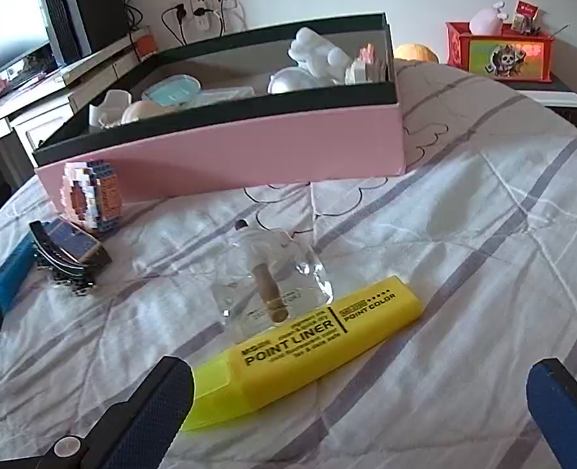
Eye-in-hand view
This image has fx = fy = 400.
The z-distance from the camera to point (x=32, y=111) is 1012 mm.
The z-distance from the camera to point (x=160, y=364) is 103 mm.
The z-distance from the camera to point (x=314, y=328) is 143 mm.
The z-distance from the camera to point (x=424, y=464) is 103 mm.
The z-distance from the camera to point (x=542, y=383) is 86 mm.
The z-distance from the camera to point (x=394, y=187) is 216 mm.
